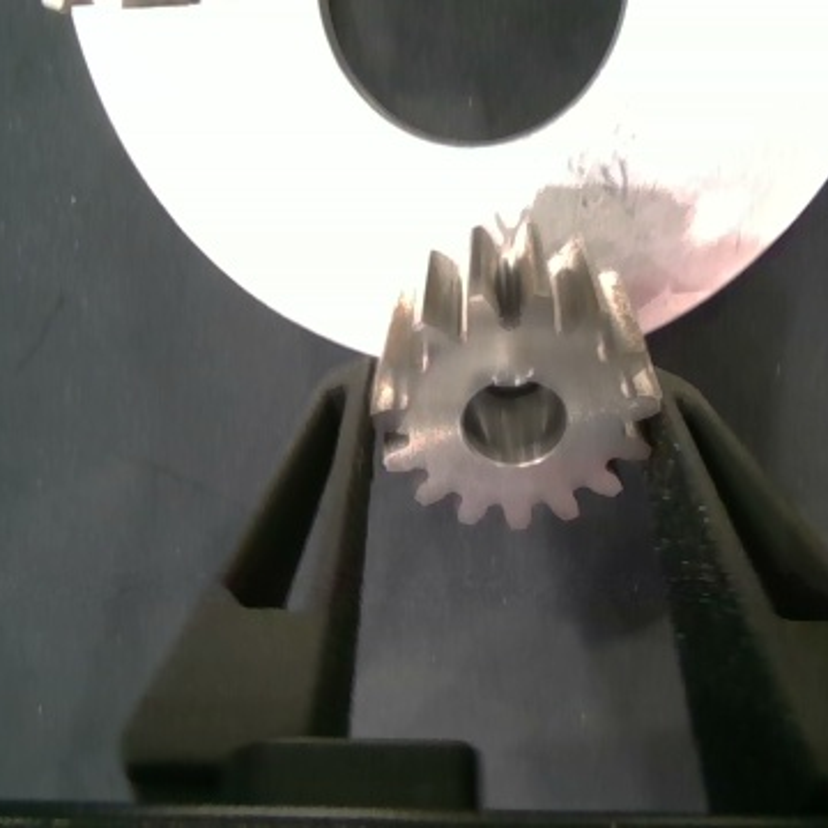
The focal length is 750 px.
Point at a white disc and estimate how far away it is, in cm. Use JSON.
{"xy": [675, 171], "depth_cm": 13.1}
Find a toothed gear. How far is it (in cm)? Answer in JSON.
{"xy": [541, 428], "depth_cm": 11.7}
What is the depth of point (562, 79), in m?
0.130
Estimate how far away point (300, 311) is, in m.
0.149
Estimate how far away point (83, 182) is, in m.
0.149
